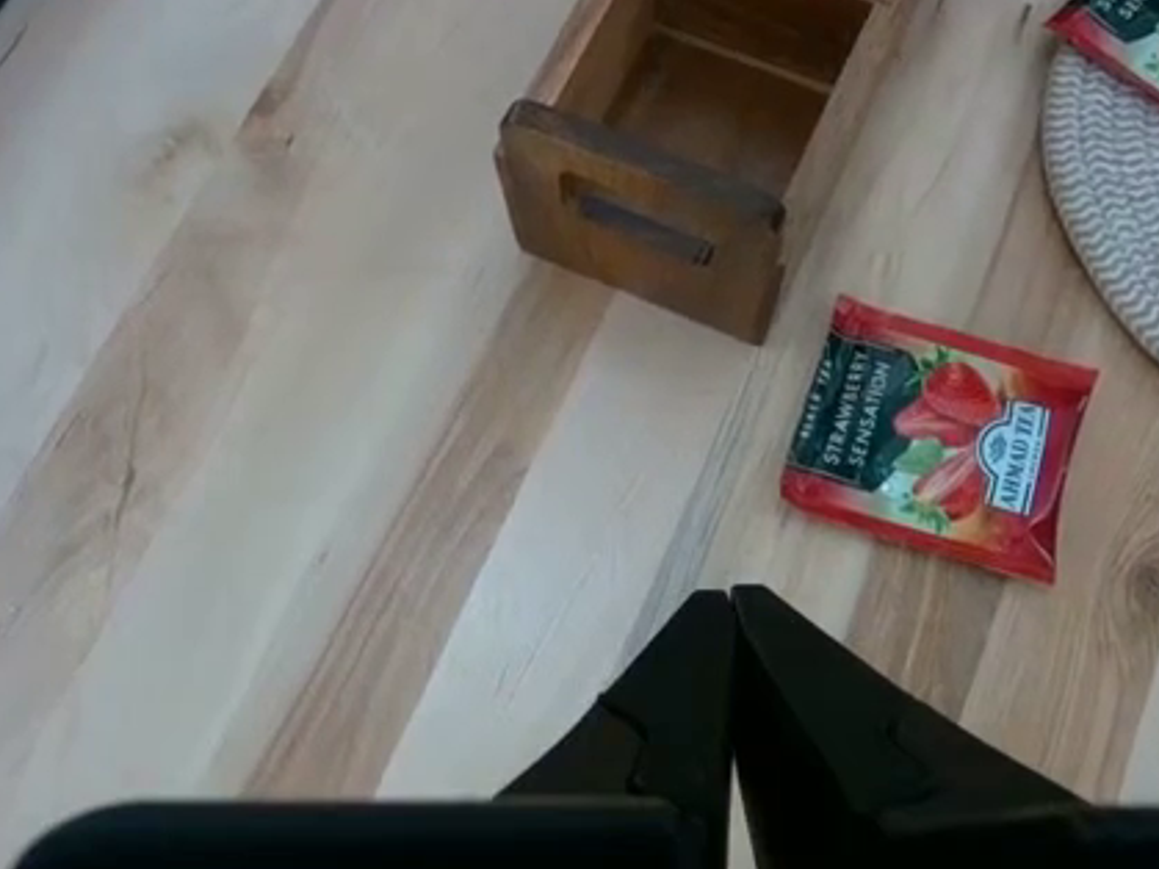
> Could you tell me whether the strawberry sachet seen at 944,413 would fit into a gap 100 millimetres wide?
Yes
